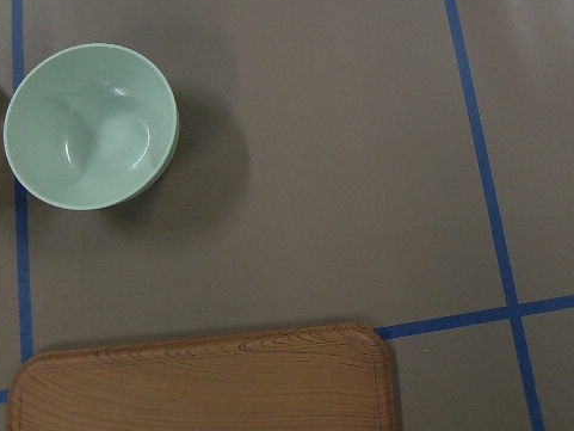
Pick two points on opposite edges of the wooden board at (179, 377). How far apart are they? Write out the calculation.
True span ≈ 29.4 cm
Endpoints: (15, 378), (390, 376)
Span in the image = √((390 - 15)² + (378 - 376)²) = 375 px
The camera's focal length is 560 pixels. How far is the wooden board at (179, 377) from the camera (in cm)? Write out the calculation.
Depth = focal length × true span / span in the image = 560 × 29.4 / 375 = 43.9 cm
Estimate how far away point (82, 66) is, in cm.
45.8
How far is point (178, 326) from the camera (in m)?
0.45
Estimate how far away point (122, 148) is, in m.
0.48
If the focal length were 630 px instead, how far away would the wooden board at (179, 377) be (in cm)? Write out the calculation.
Depth = focal length × true span / span in the image = 630 × 29.4 / 375 = 49.4 cm
